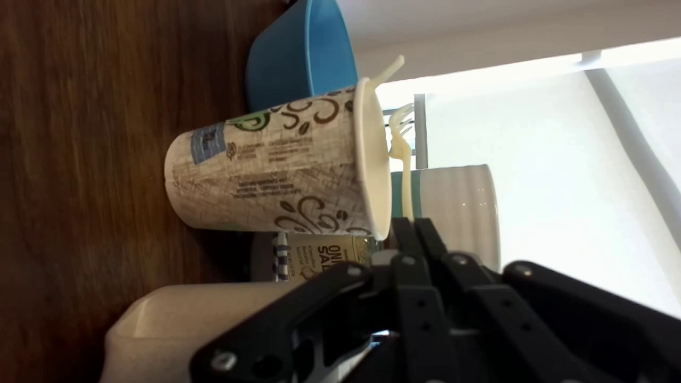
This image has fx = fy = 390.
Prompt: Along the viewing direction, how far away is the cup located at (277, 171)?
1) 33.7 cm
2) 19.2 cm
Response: 2

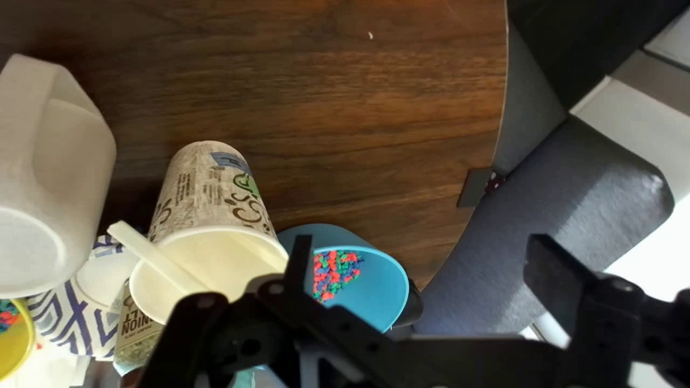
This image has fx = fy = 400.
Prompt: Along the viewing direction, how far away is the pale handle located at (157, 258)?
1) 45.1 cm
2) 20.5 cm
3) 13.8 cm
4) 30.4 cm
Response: 2

